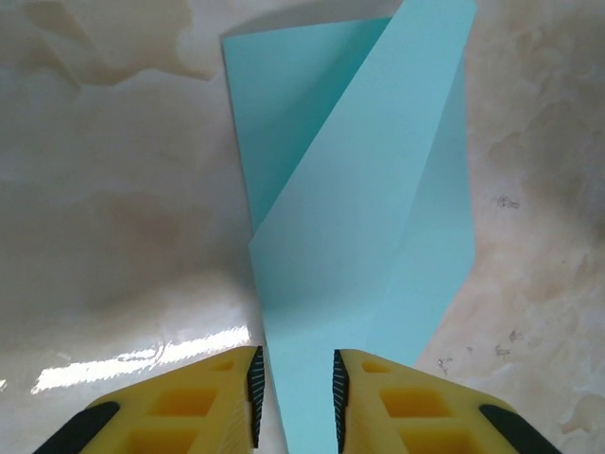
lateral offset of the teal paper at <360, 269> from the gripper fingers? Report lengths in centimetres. right 1.9 cm
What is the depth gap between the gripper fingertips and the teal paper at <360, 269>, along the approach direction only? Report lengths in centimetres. 2.9 cm
